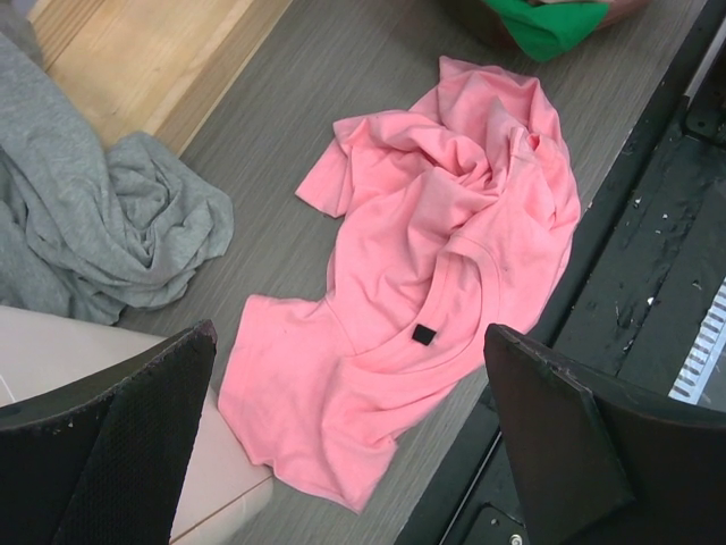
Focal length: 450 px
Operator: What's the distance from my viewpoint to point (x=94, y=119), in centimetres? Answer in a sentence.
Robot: I'd estimate 51.9 centimetres.
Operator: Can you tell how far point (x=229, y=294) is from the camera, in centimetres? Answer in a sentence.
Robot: Point (x=229, y=294) sits about 45.6 centimetres away.
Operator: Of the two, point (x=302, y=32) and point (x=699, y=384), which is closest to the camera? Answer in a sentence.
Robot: I'd say point (x=699, y=384).
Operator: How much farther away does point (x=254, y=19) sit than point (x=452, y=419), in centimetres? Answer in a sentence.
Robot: I'd say 9.3 centimetres.
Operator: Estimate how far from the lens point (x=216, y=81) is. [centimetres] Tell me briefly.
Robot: Looks like 49.4 centimetres.
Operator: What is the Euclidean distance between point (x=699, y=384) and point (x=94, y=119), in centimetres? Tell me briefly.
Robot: Straight line: 68.7 centimetres.
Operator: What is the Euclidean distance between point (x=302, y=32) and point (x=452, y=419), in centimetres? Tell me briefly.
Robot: Around 46.3 centimetres.
